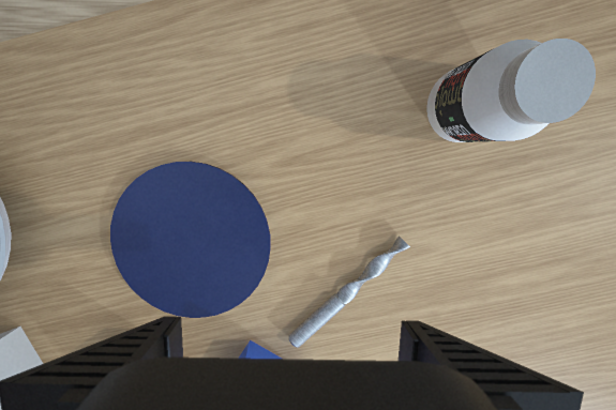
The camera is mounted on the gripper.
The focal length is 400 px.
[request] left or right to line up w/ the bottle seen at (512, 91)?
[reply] Right.
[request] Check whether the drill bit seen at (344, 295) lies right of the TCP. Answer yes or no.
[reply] Yes.
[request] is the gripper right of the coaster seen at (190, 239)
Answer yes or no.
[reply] Yes.
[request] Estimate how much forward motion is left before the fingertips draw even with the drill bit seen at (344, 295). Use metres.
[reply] 0.126 metres.
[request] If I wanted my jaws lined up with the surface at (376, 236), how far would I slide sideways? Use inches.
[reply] Right 2.1 inches.
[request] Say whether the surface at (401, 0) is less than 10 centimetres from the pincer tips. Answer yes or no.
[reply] No.
